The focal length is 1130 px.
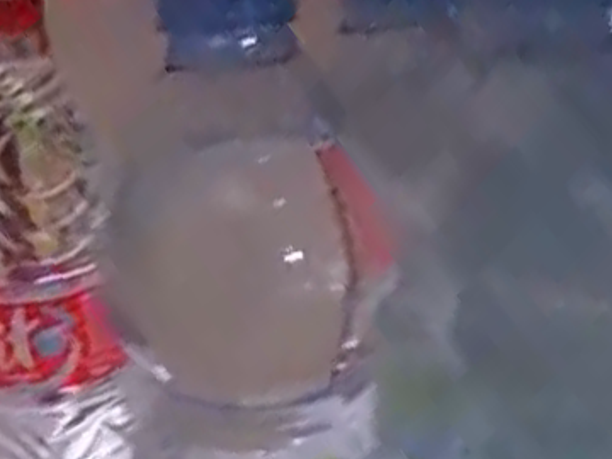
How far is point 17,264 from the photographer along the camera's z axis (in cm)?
36.5

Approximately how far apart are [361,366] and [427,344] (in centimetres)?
1.6

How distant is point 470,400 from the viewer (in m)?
0.264

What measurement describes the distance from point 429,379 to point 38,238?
0.510 ft

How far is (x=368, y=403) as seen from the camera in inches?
10.44

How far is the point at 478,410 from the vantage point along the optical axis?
265 mm

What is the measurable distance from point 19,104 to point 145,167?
0.185 metres

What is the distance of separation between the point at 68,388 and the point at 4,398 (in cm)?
2.4

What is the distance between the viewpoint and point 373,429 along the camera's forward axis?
0.268 meters

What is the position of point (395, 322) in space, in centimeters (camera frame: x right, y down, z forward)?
(2.0, 2.1, 25.4)

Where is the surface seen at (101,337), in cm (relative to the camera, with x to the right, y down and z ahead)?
(-7.3, 3.8, 39.7)

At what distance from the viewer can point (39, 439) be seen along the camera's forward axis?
0.412 m

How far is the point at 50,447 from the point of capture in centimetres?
41.5

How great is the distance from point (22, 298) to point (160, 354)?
128mm

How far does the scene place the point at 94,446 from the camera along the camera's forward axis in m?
0.420

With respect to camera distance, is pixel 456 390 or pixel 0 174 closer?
pixel 456 390

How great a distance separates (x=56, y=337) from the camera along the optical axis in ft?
1.290

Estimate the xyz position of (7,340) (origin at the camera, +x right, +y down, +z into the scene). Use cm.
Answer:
(-10.5, 3.9, 39.2)

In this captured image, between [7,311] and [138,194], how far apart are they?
0.149 m
